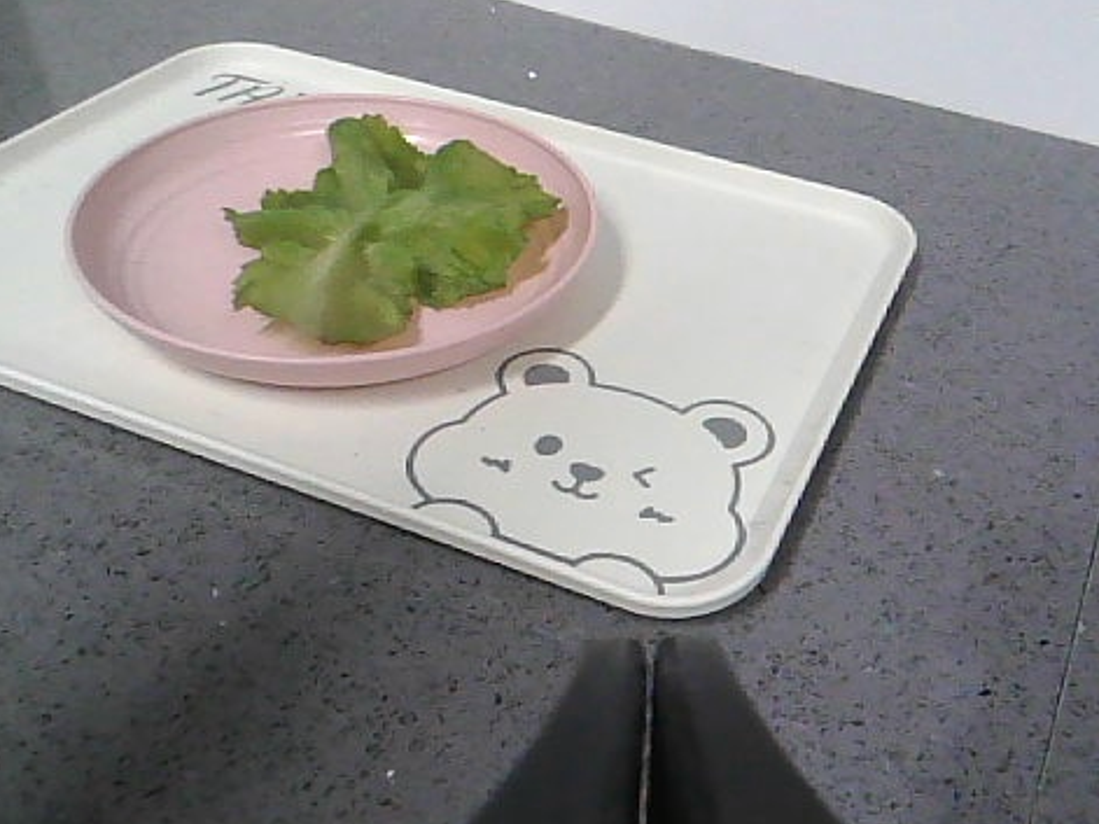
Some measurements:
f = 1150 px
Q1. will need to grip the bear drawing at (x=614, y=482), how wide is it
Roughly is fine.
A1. It's about 0.10 meters across.

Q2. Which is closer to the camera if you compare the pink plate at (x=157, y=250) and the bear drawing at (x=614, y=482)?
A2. The bear drawing is nearer.

